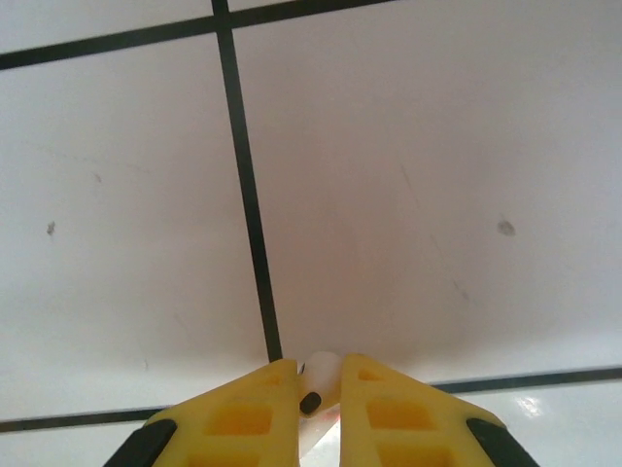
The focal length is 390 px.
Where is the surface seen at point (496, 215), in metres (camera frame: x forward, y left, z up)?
(0.094, -0.046, 0.005)

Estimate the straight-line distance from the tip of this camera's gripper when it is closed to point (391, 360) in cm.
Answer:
2.1

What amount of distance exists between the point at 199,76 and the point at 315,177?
3.8 cm

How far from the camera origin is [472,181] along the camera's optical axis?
9.4 centimetres

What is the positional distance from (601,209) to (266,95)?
86 millimetres

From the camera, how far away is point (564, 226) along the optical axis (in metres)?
0.094

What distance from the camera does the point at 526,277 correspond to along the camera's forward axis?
3.79 inches

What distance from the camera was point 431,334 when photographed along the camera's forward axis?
0.100 m

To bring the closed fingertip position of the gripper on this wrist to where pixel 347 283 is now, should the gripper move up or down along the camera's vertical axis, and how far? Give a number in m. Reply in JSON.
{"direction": "up", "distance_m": 0.022}

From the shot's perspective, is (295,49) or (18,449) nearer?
(295,49)

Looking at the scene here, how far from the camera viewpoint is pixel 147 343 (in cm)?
10.6

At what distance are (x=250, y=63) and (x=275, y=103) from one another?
1.1 cm

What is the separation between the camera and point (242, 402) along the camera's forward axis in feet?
0.230

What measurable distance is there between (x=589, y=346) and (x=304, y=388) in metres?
0.074

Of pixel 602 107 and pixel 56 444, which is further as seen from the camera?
pixel 56 444

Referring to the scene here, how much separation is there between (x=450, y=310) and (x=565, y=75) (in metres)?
0.062

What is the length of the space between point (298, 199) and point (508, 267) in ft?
0.182

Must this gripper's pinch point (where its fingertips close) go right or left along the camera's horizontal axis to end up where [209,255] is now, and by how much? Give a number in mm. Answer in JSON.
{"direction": "left", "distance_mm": 29}

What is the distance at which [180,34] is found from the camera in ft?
0.306

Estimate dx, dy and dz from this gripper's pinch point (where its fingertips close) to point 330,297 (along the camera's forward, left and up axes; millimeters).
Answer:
(7, -3, 19)

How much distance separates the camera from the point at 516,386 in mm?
101

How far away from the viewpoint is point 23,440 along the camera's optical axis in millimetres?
114

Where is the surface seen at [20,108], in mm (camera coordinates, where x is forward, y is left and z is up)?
(99, 75, 33)

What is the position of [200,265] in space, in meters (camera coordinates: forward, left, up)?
(0.102, 0.029, -0.007)

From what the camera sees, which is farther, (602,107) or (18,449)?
(18,449)
